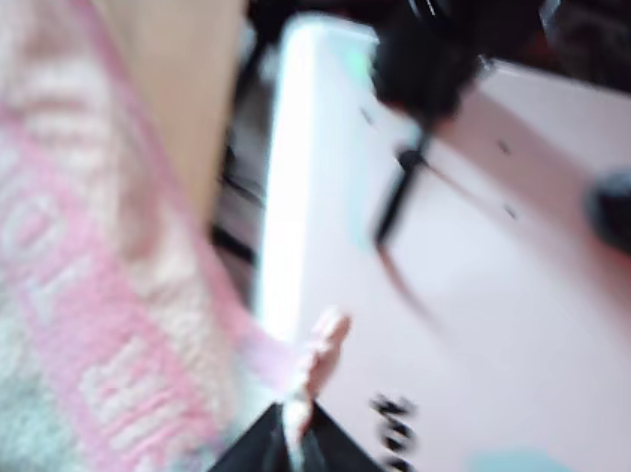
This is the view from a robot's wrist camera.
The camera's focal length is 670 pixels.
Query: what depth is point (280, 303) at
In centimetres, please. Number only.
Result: 34.1
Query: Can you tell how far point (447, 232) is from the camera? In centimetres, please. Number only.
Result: 40.8
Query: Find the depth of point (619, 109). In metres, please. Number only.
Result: 0.532
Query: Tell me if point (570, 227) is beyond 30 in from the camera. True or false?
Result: False
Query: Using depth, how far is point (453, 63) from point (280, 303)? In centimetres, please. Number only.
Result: 17.2
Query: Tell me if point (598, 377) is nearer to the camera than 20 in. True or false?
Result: True
